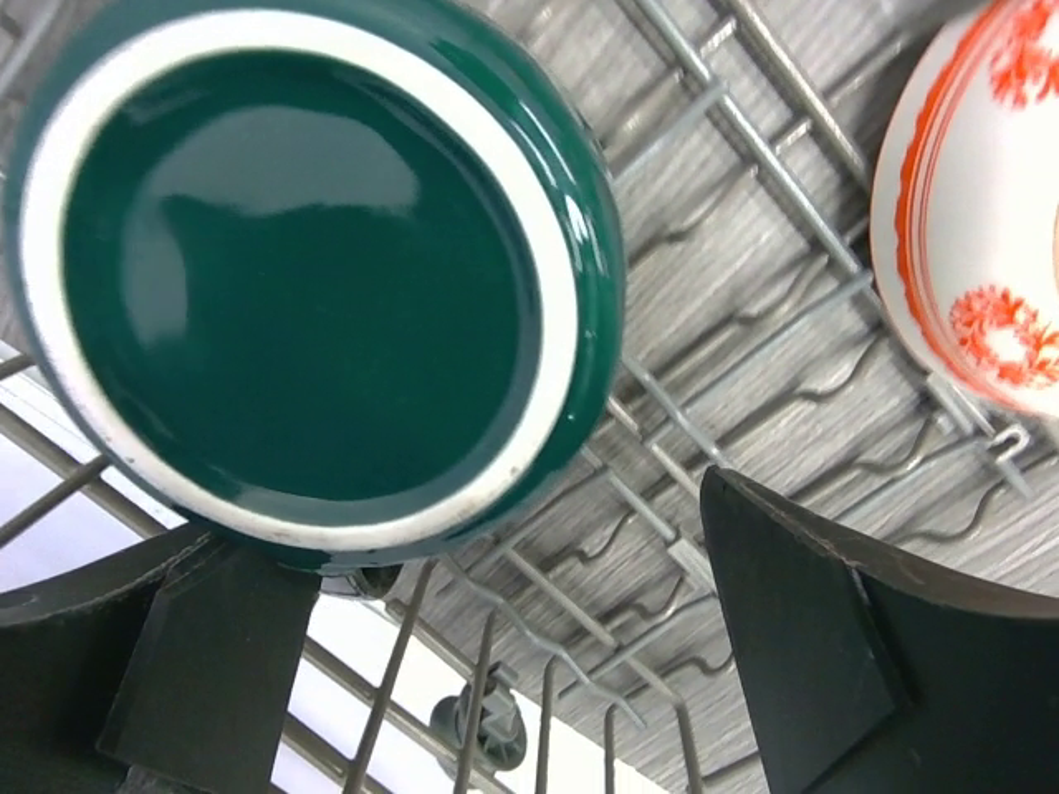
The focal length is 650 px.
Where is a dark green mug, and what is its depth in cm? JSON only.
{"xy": [318, 263], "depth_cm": 8.1}
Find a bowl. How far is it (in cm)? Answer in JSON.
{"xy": [965, 219], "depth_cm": 12.6}
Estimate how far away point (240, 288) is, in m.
0.084
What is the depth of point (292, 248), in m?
0.080
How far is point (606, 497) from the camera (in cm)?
19.7
